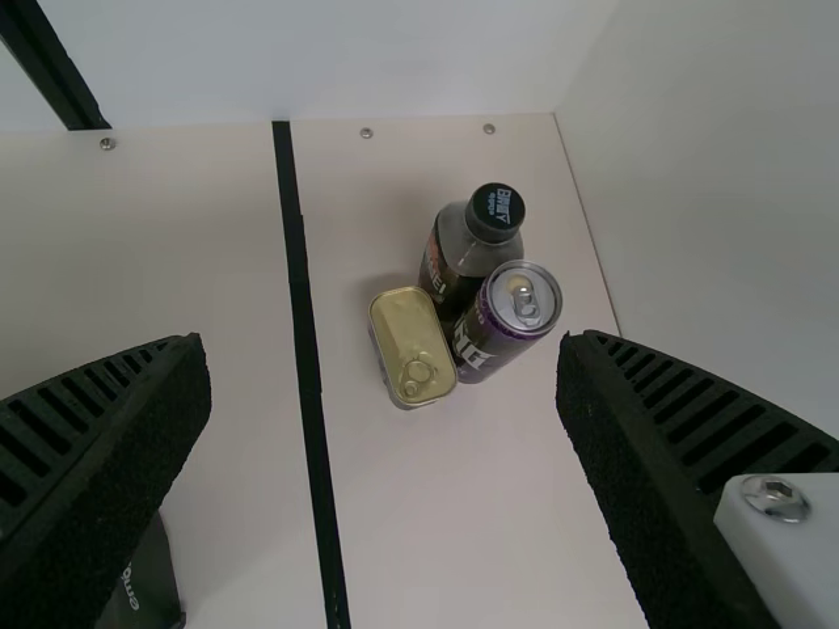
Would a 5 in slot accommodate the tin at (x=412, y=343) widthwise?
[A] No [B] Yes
B
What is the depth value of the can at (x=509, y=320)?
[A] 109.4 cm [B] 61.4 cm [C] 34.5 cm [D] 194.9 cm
C
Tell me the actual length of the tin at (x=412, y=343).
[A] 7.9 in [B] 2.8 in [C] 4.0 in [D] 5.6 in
C
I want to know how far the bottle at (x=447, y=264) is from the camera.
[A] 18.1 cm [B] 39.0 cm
B
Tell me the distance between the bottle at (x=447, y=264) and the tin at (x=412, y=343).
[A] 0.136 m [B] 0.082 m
B
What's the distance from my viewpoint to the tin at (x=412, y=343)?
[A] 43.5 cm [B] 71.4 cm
A
